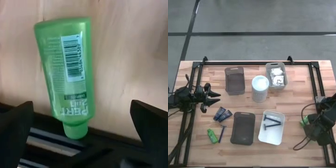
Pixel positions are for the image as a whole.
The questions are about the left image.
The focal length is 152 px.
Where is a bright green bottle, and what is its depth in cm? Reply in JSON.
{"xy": [64, 70], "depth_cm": 10.3}
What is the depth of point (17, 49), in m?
0.132
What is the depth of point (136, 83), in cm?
12.3
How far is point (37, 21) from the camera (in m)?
0.117
